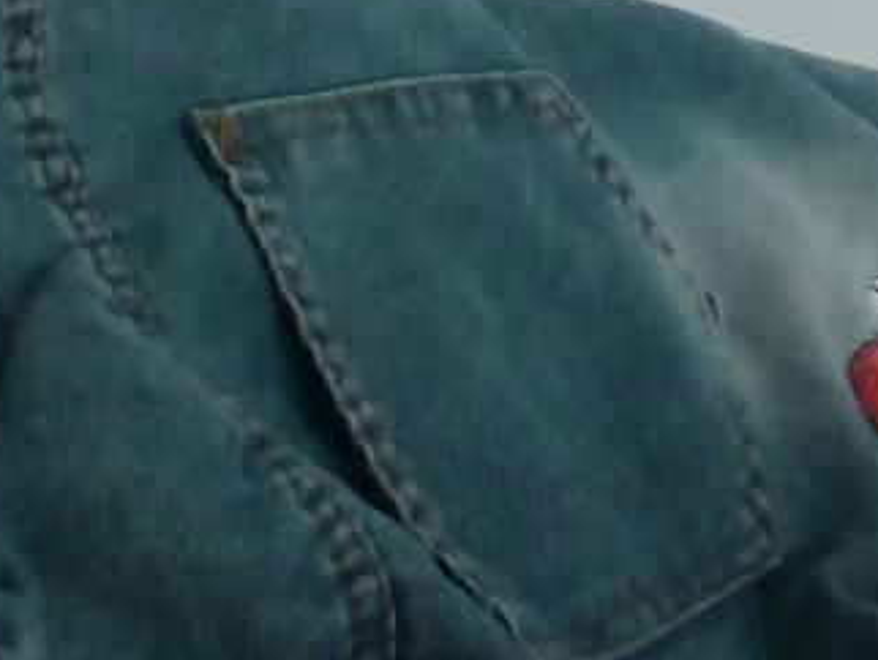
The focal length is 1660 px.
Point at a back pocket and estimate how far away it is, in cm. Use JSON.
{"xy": [508, 331], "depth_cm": 32.7}
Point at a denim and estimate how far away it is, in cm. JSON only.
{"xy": [156, 375], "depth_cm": 25.0}
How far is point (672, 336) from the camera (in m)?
0.355
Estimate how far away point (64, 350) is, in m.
0.247
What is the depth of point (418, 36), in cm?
35.1
